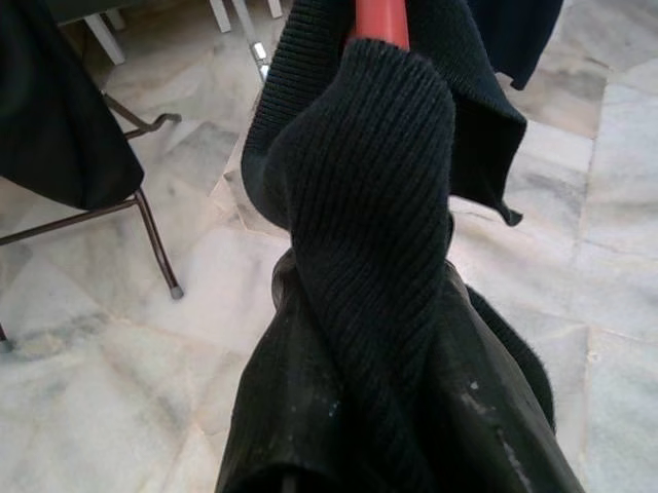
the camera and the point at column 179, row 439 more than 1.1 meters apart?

no

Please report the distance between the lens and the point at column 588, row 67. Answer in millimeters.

Maybe 1132 millimeters.

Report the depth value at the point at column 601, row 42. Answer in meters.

About 1.17 meters.

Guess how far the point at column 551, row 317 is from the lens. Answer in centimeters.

The camera is 80 centimeters from the point at column 551, row 317.

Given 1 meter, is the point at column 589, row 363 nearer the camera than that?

yes

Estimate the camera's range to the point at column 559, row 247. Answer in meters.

Estimated at 0.87 meters.

